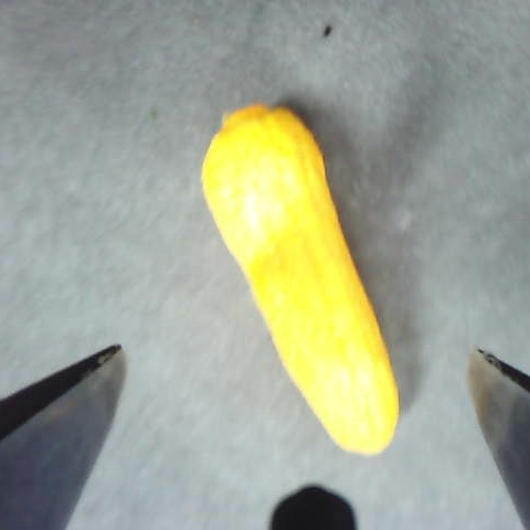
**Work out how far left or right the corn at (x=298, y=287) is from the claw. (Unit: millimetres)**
left by 3 mm

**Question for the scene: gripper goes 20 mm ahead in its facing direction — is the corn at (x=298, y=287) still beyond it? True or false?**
true

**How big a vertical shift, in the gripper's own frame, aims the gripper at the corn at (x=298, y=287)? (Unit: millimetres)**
up by 2 mm

